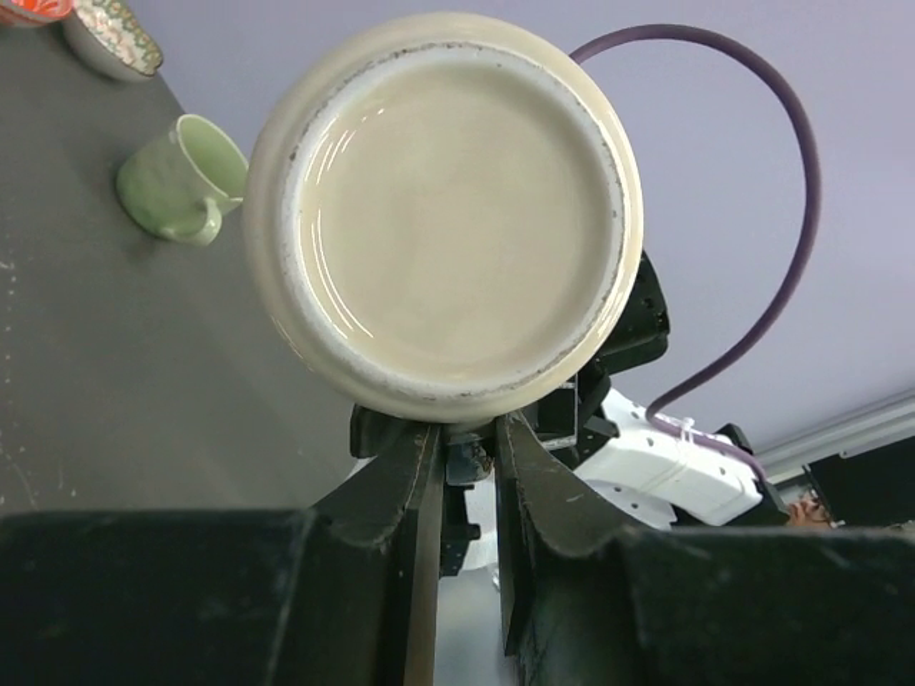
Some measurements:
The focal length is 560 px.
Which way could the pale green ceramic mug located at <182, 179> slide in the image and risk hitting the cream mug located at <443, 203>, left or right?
right
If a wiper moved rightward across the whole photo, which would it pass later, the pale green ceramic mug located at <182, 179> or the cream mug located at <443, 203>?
the cream mug
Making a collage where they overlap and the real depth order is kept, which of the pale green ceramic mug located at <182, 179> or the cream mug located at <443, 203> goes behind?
the pale green ceramic mug
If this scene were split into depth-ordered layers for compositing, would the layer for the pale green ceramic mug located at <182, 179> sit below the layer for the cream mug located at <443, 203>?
yes
